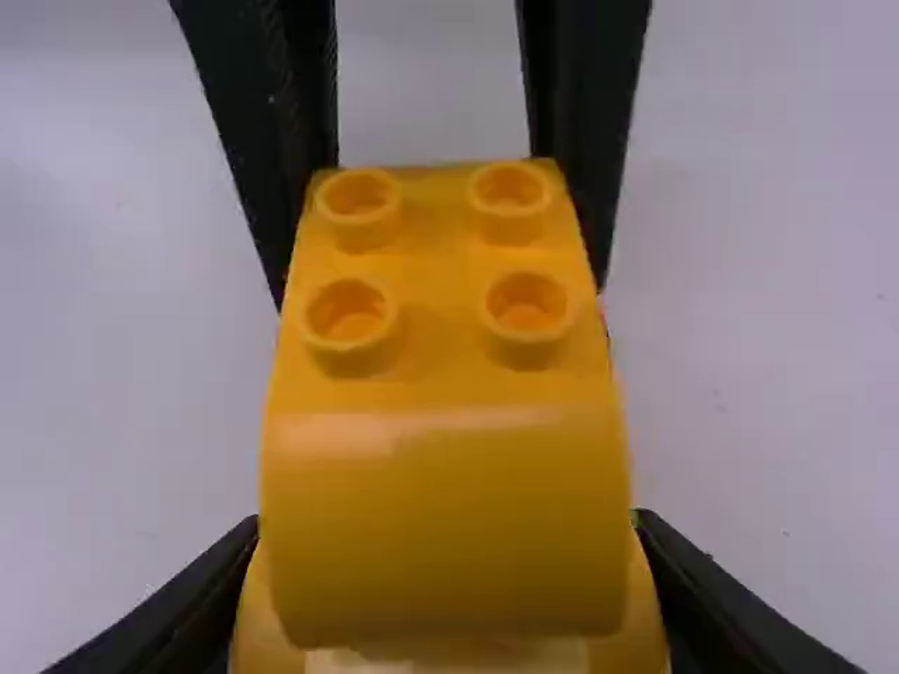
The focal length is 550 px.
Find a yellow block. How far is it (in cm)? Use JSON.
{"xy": [444, 462], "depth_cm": 5.0}
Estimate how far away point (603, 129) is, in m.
0.06
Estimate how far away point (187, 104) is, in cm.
19.3
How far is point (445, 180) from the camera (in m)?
0.07
